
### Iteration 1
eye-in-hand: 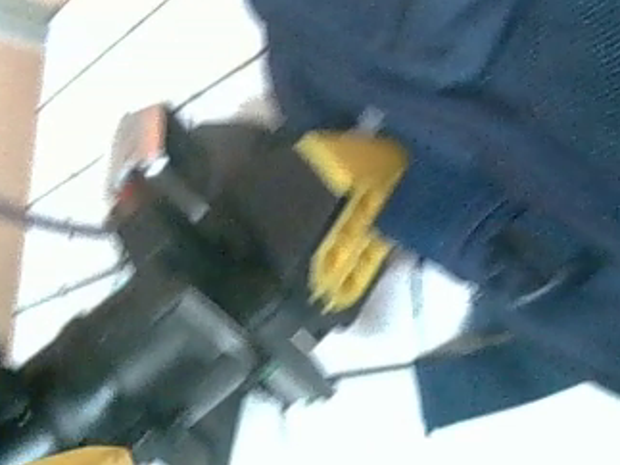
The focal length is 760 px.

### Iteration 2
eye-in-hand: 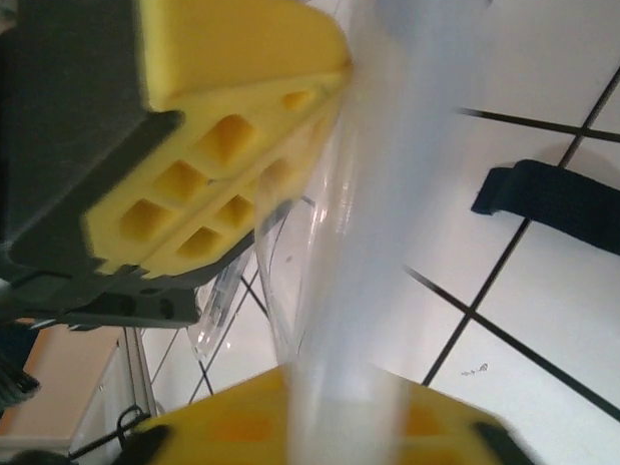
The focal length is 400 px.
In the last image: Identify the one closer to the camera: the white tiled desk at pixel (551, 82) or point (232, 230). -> Point (232, 230)
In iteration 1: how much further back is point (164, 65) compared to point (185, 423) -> 29.8 cm

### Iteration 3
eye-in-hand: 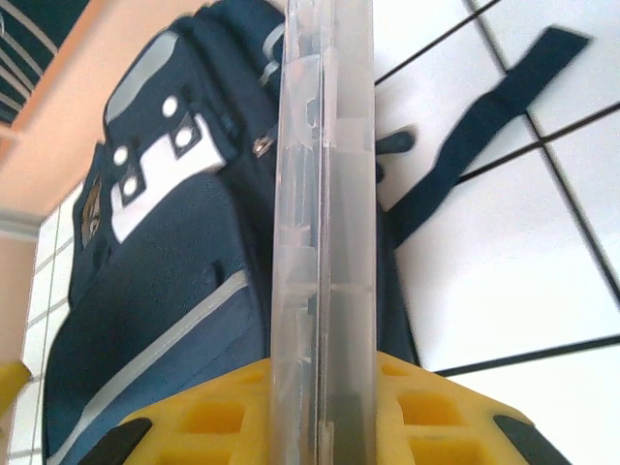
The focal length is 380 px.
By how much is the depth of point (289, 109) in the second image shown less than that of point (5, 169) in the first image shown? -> 73.3 cm
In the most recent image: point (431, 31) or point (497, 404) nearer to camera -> Point (497, 404)
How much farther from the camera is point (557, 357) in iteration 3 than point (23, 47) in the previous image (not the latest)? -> 10.2 cm
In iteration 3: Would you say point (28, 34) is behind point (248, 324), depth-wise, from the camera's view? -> Yes
